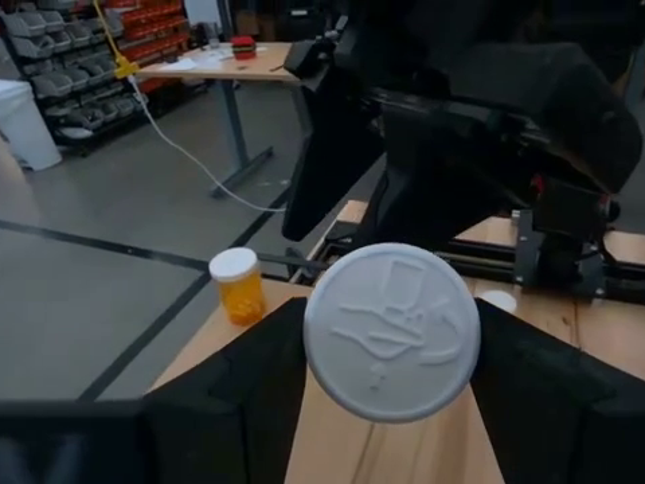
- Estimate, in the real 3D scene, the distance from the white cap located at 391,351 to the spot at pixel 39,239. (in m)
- 3.021 m
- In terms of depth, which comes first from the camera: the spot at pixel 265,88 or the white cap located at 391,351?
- the white cap located at 391,351
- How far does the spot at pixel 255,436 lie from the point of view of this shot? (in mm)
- 65 mm
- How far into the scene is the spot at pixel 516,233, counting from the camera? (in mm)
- 752 mm
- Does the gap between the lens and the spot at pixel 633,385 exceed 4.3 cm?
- yes
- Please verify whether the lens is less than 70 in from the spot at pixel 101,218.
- no
